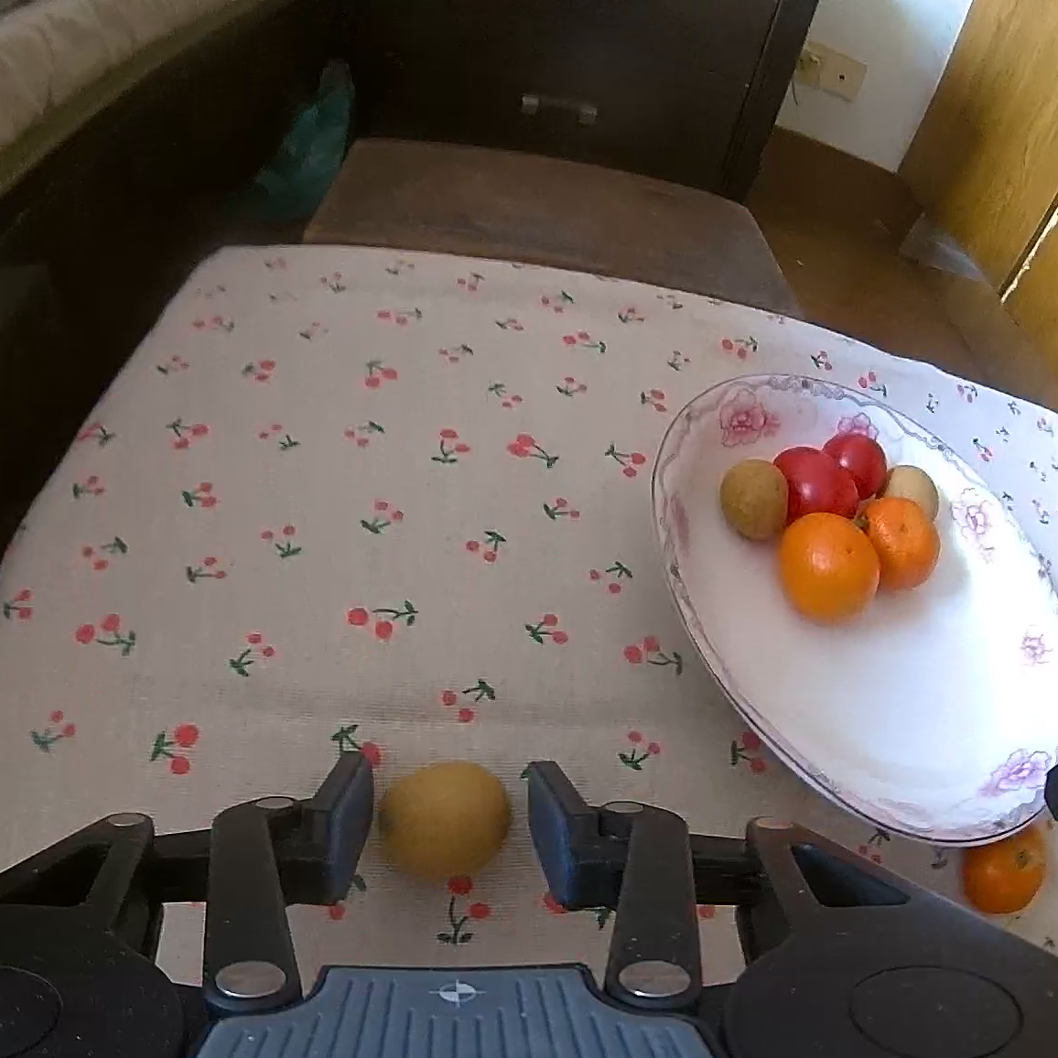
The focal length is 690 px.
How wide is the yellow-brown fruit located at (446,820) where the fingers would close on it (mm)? 31 mm
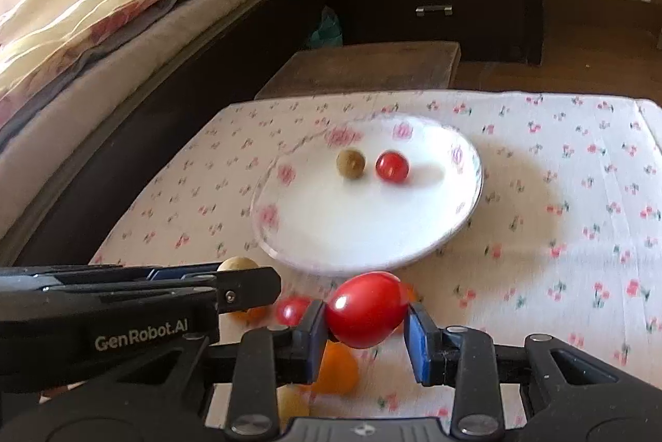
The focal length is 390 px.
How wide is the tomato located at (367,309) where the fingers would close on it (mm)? 32 mm
